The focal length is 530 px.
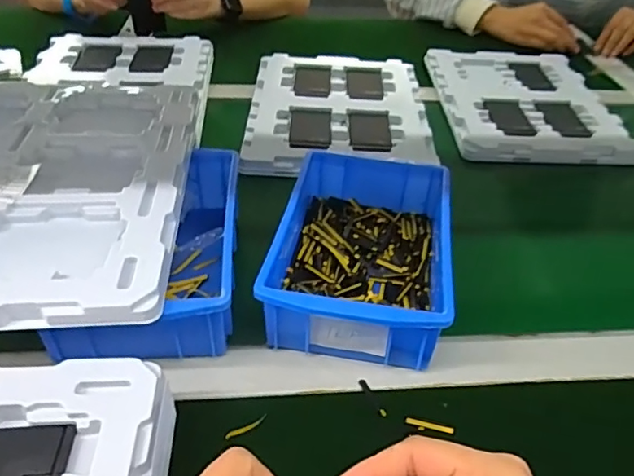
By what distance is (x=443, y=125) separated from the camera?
27.21 inches

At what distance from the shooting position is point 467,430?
14.10 inches

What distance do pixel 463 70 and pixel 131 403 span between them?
678 mm

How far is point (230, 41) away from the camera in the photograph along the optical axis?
2.882 ft

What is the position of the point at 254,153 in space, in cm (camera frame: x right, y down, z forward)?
(-6.8, -9.2, 58.8)

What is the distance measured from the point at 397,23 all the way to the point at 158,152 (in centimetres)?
69.6

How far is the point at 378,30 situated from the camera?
3.284 feet

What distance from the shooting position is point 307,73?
75.2cm

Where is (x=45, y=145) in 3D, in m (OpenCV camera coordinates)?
(-0.233, -0.079, 0.466)

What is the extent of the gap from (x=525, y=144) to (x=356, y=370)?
0.391 m

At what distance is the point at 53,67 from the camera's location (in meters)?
0.698

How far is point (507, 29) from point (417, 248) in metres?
0.627

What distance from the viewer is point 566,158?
0.633 m

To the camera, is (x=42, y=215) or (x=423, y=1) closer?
(x=42, y=215)

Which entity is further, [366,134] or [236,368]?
[366,134]

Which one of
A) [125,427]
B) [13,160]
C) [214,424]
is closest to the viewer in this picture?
[125,427]

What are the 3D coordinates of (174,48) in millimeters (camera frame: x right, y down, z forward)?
(-202, -269, 766)

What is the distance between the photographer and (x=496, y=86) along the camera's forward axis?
757 millimetres

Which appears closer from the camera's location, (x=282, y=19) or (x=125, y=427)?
(x=125, y=427)

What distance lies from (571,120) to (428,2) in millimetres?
420

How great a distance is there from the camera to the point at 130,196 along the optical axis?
16.20 inches

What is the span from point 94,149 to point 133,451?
29.3 cm

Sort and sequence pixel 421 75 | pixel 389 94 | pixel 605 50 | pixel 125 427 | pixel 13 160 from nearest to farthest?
pixel 125 427
pixel 13 160
pixel 389 94
pixel 421 75
pixel 605 50
